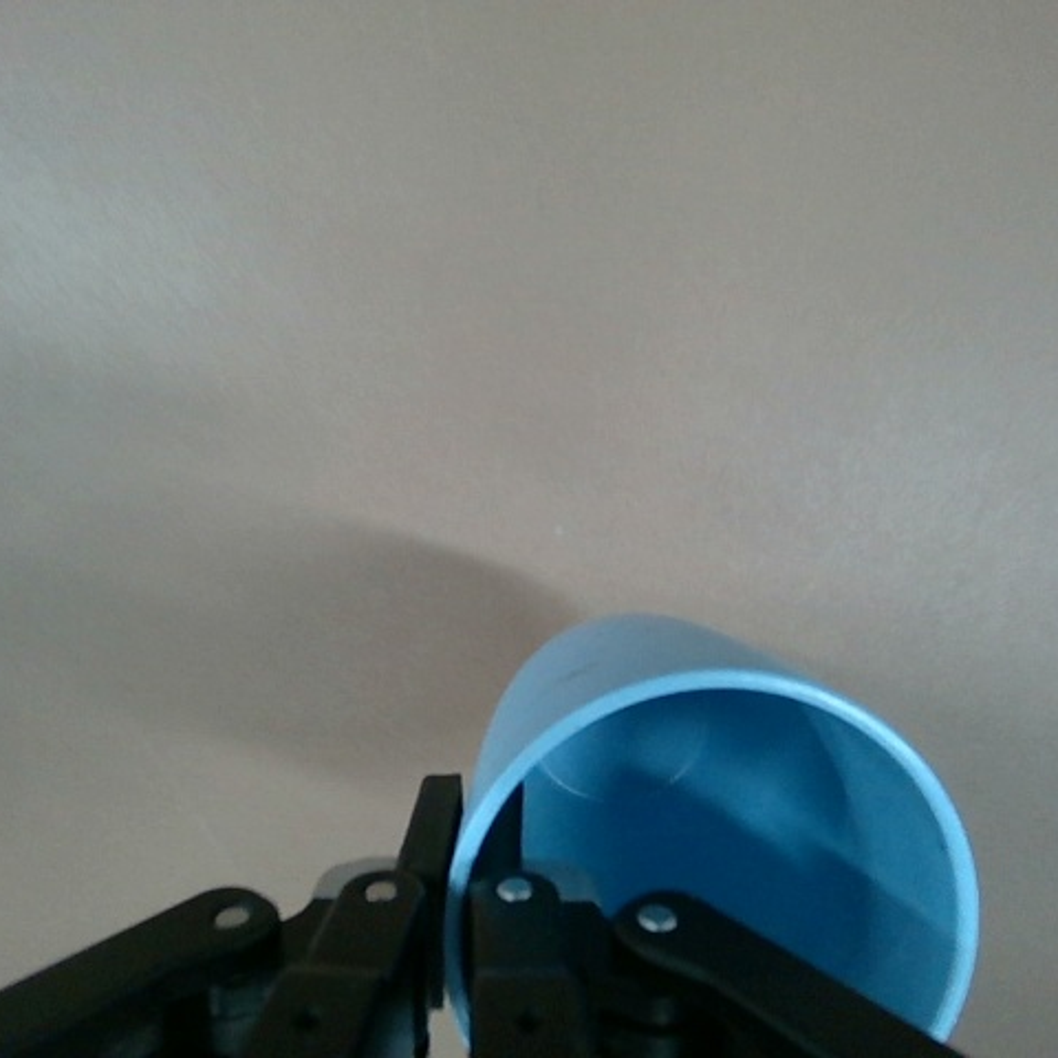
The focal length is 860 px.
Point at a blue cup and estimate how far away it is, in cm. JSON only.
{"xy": [684, 765], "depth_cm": 22.9}
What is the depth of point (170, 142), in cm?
24.5
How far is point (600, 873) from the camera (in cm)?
20.1
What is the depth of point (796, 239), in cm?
25.3
